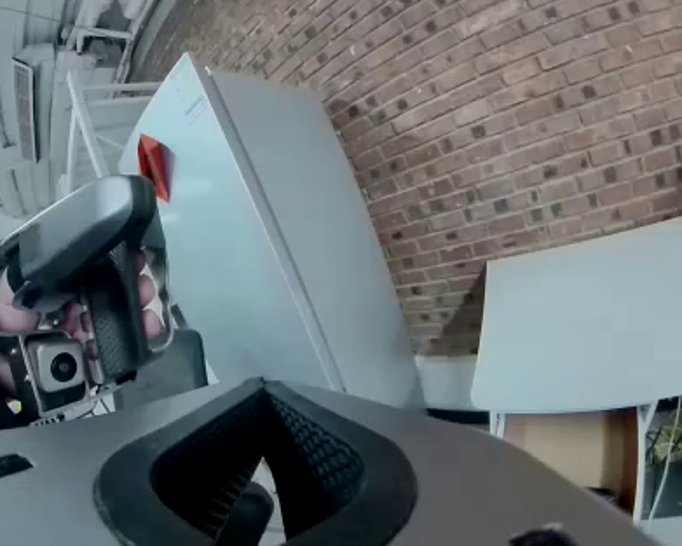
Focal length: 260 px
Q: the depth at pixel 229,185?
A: 43.4 centimeters
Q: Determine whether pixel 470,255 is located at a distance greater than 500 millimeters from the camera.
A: yes
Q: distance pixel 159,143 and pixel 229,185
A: 22.2 centimeters
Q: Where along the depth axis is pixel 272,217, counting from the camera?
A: 48.0 centimeters
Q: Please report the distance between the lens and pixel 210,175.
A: 43.8 centimeters
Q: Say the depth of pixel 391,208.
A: 93.5 centimeters
